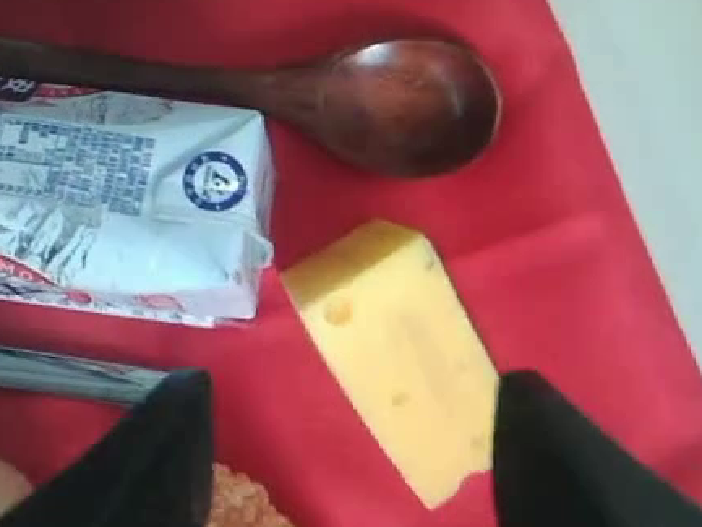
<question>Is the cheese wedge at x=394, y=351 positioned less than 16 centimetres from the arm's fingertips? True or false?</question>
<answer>True</answer>
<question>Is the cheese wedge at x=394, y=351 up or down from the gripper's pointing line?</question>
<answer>Down</answer>
